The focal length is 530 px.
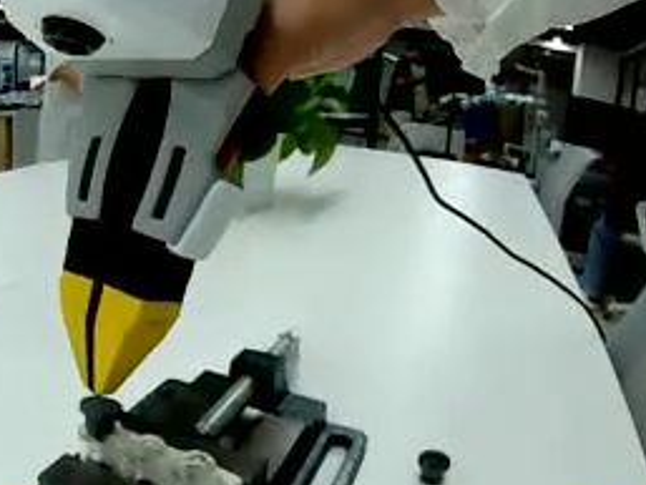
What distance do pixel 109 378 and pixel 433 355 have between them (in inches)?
11.89

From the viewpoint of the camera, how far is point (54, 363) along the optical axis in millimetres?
351

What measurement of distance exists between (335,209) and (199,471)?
0.785 meters

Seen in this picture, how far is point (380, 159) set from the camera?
1727 millimetres

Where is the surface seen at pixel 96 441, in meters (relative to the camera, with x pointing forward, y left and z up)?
(0.196, 0.095, -0.082)

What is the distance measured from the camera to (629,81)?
197.80 inches

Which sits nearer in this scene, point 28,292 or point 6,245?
point 28,292

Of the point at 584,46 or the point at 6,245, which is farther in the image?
the point at 584,46

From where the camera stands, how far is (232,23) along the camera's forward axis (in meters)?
0.156

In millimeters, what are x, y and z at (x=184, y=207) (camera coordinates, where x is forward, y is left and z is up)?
(175, 46, 12)

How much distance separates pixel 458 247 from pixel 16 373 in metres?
0.626

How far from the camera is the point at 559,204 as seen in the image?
101.21 inches

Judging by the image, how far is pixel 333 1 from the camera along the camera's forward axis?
17.8 cm

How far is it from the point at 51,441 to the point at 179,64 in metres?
0.231

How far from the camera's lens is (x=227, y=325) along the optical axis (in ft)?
1.478

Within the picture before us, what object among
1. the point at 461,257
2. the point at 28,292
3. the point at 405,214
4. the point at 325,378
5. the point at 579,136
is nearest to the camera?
the point at 325,378

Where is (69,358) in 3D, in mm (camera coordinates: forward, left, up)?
(362, 192, -84)

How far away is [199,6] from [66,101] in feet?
5.489

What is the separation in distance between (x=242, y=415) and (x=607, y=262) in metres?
2.585

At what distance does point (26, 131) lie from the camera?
171.34 inches

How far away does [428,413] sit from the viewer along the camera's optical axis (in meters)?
0.343

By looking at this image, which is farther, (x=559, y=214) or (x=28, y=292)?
(x=559, y=214)

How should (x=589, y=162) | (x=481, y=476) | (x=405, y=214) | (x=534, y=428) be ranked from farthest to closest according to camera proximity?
(x=589, y=162) → (x=405, y=214) → (x=534, y=428) → (x=481, y=476)
